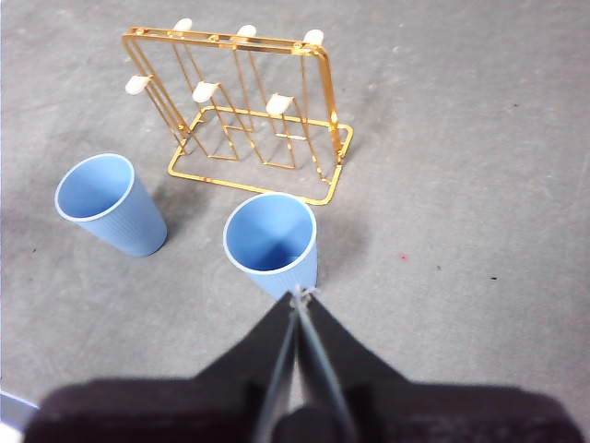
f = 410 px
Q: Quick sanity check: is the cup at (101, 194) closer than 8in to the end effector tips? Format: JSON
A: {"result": false}
